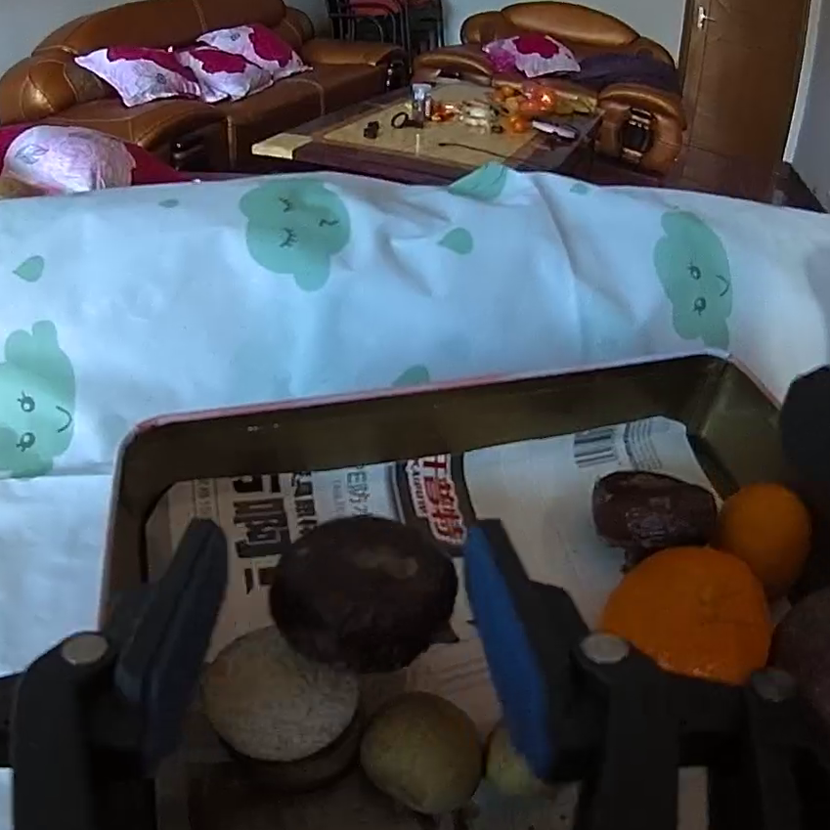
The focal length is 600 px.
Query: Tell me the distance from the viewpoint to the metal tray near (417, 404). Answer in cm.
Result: Approximately 17.0 cm
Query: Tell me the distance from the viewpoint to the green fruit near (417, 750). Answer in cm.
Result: Approximately 10.6 cm
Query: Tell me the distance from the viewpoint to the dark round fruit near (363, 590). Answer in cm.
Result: Approximately 10.6 cm
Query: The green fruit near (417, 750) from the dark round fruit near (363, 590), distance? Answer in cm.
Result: Approximately 3.9 cm
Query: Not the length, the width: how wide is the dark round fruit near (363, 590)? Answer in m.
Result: Approximately 0.038 m
